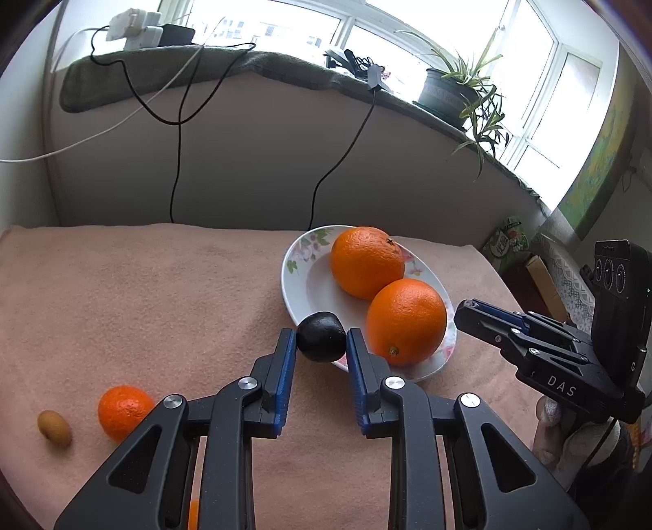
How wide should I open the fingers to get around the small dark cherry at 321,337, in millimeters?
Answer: 24 millimeters
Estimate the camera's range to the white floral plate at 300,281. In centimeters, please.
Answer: 21.1 centimeters
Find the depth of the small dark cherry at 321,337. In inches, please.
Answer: 4.4 inches
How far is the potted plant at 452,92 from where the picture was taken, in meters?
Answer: 0.377 meters
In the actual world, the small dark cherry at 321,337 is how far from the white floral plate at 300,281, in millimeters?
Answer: 104 millimeters
